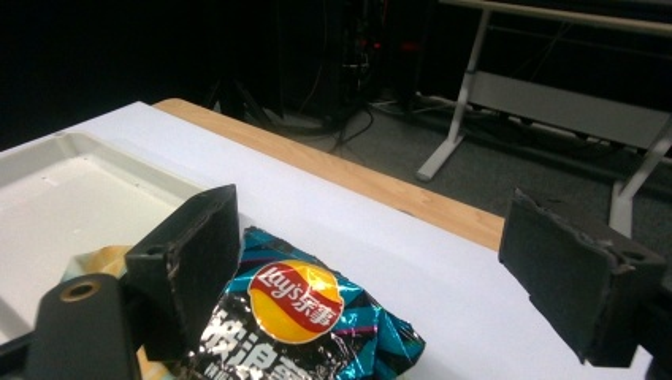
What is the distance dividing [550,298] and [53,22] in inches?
54.29

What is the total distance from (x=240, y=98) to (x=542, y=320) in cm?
157.4

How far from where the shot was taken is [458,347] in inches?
11.87

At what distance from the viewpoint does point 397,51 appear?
200.2 centimetres

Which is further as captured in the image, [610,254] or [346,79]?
[346,79]

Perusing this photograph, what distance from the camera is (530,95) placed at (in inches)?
58.27

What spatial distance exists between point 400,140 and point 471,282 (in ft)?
4.881

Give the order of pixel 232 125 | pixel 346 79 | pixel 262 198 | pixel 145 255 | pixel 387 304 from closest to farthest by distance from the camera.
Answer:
1. pixel 145 255
2. pixel 387 304
3. pixel 262 198
4. pixel 232 125
5. pixel 346 79

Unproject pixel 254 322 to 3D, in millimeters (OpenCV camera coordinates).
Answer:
(-49, 81, 211)

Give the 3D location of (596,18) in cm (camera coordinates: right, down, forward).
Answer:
(62.2, -41.0, 81.0)

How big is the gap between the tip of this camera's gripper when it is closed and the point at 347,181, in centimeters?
39.8

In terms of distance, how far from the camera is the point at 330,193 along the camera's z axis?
0.457 meters

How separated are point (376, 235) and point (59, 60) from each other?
1191mm

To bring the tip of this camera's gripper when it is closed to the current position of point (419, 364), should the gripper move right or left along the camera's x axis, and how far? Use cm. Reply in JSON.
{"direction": "right", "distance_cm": 6.3}

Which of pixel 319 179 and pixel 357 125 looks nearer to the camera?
pixel 319 179

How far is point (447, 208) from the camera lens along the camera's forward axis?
0.472 m

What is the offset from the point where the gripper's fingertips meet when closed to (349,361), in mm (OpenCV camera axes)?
(0, 95, 95)

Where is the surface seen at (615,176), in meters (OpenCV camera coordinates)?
(1.327, -0.068, 1.609)

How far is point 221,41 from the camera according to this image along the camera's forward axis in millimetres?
1458

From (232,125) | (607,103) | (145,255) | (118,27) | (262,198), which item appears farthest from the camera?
(607,103)

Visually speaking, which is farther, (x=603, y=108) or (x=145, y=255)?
(x=603, y=108)

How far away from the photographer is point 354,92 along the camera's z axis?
190.1 cm

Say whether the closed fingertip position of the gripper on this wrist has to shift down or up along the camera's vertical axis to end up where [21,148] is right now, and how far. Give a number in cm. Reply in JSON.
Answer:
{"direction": "up", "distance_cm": 6.6}

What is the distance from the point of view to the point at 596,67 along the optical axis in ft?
4.396

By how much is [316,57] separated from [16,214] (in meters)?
1.324

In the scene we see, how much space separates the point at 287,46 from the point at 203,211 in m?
1.603

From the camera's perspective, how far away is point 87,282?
62 mm
